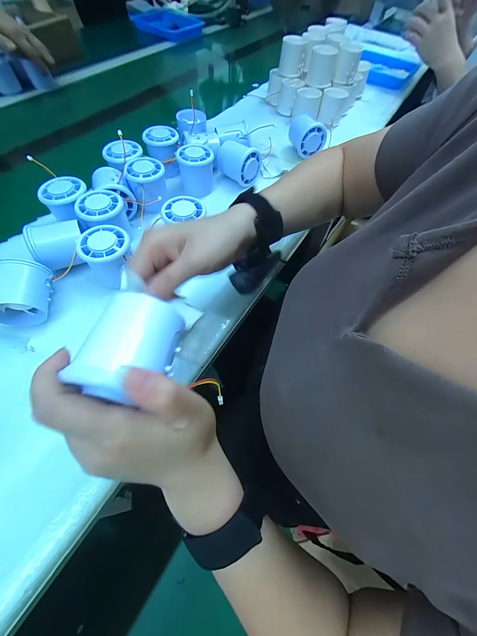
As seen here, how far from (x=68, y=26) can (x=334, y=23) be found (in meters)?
0.70

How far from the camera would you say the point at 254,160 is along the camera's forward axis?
397 mm

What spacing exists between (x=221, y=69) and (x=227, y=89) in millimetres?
102

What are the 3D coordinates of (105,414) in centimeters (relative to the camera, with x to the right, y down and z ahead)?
(-6.5, 4.7, 11.9)

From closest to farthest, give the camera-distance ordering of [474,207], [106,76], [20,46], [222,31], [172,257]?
1. [474,207]
2. [172,257]
3. [20,46]
4. [106,76]
5. [222,31]

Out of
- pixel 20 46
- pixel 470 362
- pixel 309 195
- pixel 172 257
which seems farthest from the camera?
pixel 20 46

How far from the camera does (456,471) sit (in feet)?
0.31

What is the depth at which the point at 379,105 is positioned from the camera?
0.65 meters

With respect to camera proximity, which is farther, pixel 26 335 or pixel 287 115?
pixel 287 115

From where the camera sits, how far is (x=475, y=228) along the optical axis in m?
0.11

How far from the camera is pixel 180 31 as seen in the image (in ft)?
2.73

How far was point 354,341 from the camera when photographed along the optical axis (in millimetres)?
144

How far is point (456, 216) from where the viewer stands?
0.13 m

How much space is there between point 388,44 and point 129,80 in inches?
34.38

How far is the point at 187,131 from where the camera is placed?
15.59 inches

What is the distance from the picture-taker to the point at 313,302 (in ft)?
0.62

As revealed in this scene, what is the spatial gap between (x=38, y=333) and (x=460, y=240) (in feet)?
1.22

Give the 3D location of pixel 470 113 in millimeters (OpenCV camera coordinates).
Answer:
(135, -119, 141)

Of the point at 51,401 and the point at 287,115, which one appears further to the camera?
the point at 287,115

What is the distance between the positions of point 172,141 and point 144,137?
46 mm

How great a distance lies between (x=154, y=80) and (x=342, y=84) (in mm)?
728

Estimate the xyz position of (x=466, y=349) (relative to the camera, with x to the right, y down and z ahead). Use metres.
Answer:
(0.097, 0.013, 0.103)

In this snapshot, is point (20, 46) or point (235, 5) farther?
point (235, 5)
